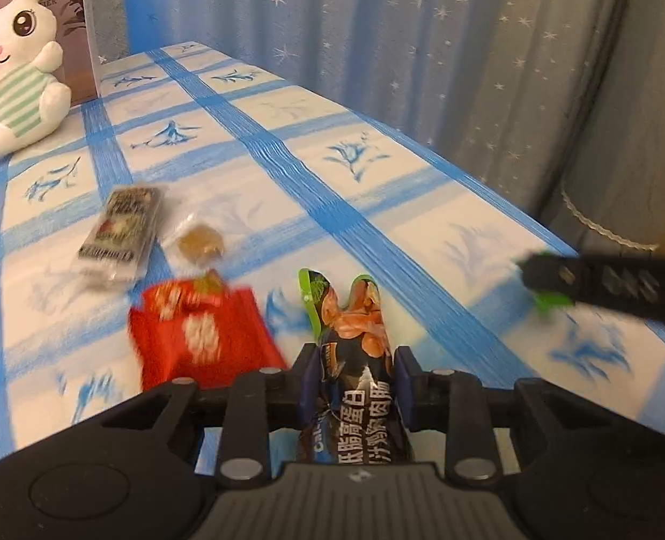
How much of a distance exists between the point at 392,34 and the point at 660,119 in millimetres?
667

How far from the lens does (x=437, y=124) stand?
929 mm

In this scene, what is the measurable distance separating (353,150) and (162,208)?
0.511 feet

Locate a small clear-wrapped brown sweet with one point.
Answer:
(201,243)

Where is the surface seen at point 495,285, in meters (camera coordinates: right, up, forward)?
(0.093, -0.009, 0.217)

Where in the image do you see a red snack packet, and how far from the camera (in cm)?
(198,337), 15.4 cm

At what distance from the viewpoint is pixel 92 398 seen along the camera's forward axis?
158 millimetres

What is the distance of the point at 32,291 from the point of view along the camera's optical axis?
0.639 ft

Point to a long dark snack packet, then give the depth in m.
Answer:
[354,342], 0.146 m

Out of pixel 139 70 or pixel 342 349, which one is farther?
pixel 139 70

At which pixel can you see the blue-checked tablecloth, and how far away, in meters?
[273,160], 0.297 meters

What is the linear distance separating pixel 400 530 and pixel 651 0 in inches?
42.40

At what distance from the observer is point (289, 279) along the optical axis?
0.710 feet

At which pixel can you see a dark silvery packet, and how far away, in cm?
(123,235), 20.7 cm

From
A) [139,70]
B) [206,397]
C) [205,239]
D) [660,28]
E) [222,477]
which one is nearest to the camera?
[222,477]

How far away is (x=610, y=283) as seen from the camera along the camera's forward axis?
0.336ft

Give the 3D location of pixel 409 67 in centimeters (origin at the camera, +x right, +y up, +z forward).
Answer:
(16.4, 44.5, 78.9)

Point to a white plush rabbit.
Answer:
[16, 68]

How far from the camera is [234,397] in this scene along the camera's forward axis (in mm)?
88

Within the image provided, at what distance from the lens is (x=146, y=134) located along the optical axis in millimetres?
322

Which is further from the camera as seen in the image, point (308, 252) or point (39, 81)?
point (39, 81)

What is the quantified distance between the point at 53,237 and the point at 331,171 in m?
0.209

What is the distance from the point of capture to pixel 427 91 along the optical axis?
33.46 inches
